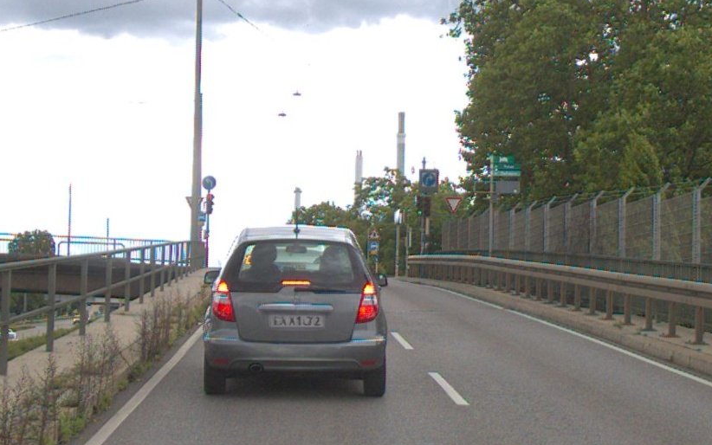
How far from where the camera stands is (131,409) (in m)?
12.3

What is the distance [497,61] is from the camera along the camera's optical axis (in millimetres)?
47892

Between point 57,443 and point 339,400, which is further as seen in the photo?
point 339,400

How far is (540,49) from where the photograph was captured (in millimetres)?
41372

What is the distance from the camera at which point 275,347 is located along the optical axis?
12.8 m

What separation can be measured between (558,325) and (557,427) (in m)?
13.0

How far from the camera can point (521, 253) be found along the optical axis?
37.0m

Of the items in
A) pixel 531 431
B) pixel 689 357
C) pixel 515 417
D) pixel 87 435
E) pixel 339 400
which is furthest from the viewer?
pixel 689 357

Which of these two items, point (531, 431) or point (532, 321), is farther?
point (532, 321)

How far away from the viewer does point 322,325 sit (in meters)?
13.0

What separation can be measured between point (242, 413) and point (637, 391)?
456cm

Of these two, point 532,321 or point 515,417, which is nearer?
point 515,417

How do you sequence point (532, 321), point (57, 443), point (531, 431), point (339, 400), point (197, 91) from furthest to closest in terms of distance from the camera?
1. point (197, 91)
2. point (532, 321)
3. point (339, 400)
4. point (531, 431)
5. point (57, 443)

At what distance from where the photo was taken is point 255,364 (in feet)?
42.1

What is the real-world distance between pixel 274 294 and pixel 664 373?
18.9 ft

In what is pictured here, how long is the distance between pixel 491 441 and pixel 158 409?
3318mm

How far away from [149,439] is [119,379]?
275 cm

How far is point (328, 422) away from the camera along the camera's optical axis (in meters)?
11.8

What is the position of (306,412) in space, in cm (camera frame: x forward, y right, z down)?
(1231, -44, 160)

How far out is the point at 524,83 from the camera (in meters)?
43.9

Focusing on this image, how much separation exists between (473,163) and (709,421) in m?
38.7

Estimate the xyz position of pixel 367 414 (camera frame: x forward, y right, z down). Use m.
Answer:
(12.37, 0.10, 1.62)

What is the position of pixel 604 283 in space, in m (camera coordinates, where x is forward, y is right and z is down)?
(24.50, 4.34, 1.02)
